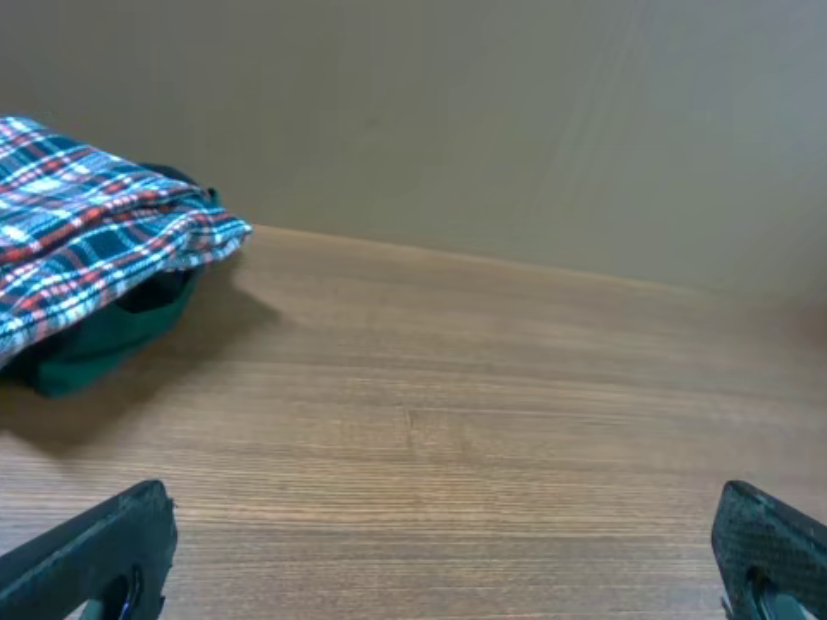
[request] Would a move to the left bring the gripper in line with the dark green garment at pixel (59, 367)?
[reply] Yes.
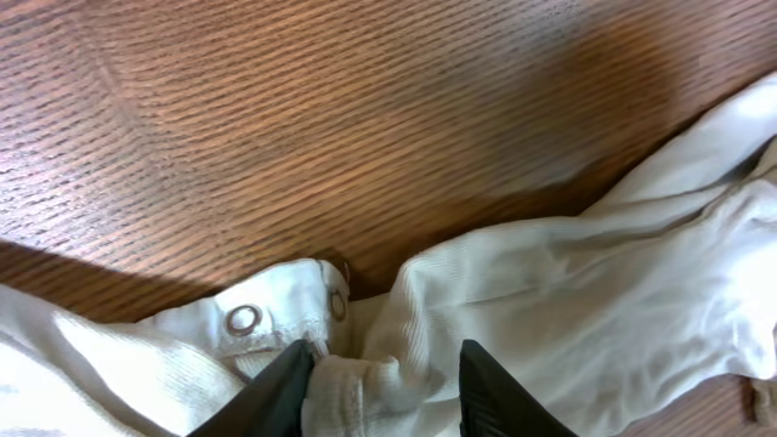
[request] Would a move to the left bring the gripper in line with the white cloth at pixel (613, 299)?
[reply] No.
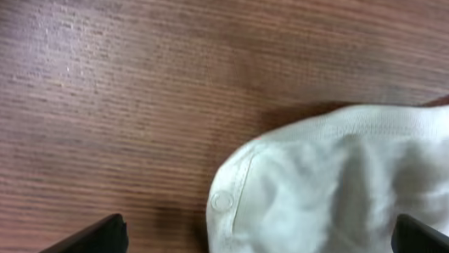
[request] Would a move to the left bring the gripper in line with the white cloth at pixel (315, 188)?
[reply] No.
